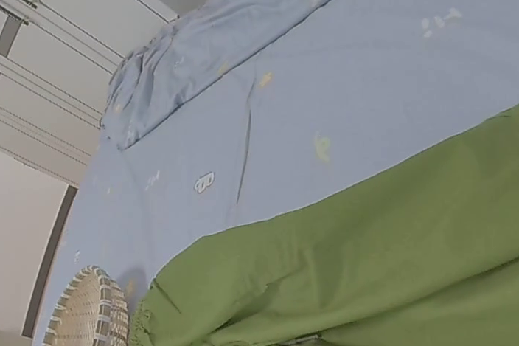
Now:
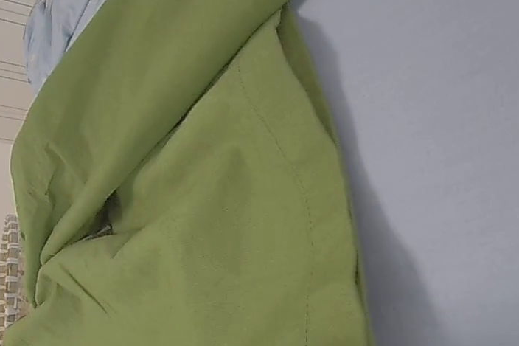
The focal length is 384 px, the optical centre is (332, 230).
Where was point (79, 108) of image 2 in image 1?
[357, 231]
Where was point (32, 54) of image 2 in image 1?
[118, 104]
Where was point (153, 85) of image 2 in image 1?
[473, 248]
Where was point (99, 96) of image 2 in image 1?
[388, 230]
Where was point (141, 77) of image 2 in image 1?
[458, 236]
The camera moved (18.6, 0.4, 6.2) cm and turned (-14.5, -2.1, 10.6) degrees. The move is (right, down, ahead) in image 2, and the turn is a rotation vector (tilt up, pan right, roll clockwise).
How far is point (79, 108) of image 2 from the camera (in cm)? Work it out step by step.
Match in image 1: (357, 231)
Lens distortion: too large to triangulate
Depth by eye ≈ 21.4 cm
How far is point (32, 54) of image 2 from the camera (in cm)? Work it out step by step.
Match in image 1: (118, 104)
Lens distortion: too large to triangulate
Depth by eye ≈ 87.7 cm
